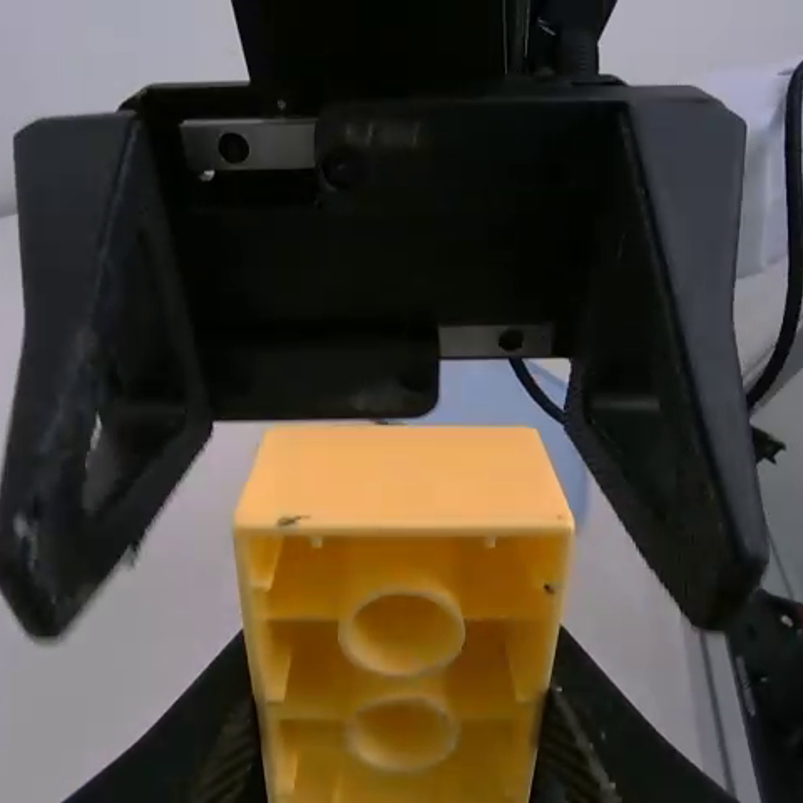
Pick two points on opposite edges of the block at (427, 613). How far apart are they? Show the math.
True size ≈ 3.1 cm
Opposite edges: (241, 613), (561, 613)
Apparent size = 561 − 241 = 320 px
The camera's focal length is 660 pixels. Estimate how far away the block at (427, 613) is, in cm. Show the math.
Depth = focal length × true size / apparent size = 660 × 3.1 / 320 = 6.4 cm
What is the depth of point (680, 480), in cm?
7.8
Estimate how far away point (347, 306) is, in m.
0.135
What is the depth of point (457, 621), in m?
0.063
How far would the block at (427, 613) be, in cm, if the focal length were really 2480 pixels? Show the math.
Depth = focal length × true size / apparent size = 2480 × 3.1 / 320 = 24.0 cm
